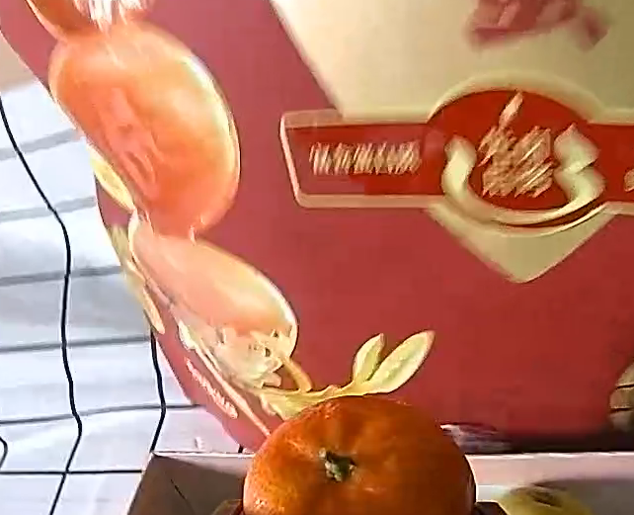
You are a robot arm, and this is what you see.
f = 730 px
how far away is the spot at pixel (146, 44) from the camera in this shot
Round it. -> 20 centimetres
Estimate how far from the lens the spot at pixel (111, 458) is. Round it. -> 35 centimetres
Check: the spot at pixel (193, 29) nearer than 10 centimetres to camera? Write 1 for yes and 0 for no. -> 0
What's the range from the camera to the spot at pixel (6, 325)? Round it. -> 36 centimetres
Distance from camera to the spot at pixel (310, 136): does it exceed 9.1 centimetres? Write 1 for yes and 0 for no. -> 1
